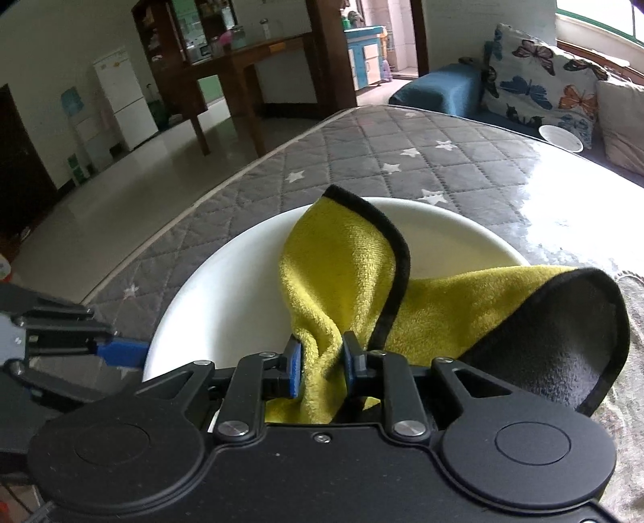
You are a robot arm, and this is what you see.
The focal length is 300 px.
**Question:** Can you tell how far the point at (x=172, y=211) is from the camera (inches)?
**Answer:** Roughly 70.4 inches.

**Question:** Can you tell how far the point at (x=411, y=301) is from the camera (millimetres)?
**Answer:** Its depth is about 158 millimetres.

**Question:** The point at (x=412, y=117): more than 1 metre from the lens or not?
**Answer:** no

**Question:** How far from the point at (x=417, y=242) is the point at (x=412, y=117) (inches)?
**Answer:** That's roughly 12.9 inches.

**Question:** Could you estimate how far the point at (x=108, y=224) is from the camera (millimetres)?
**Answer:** 1951 millimetres, roughly.

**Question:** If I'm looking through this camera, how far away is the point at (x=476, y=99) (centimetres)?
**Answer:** Somewhere near 115.0 centimetres.

